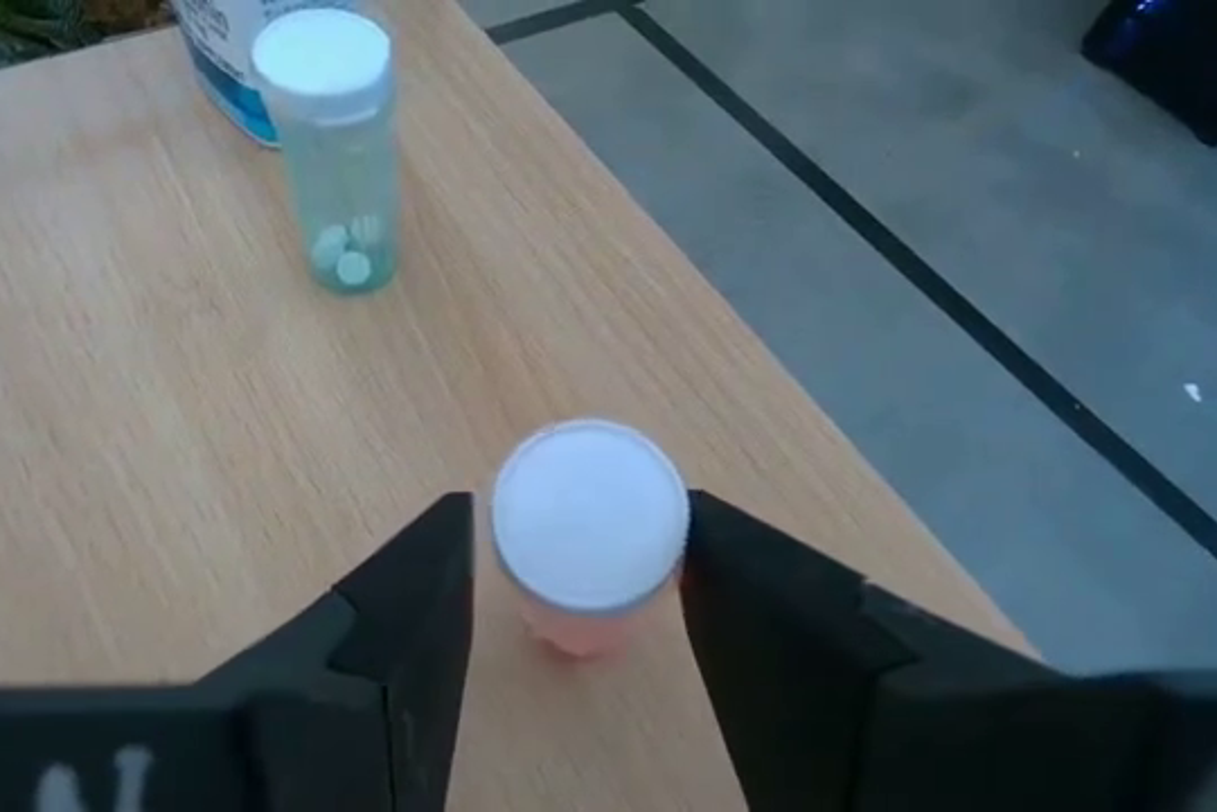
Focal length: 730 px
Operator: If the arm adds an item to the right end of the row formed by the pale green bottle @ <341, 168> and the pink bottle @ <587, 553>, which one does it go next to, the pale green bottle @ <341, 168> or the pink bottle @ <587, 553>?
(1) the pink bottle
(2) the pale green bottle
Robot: 1
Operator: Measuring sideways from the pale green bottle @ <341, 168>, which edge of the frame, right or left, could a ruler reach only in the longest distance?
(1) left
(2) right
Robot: 2
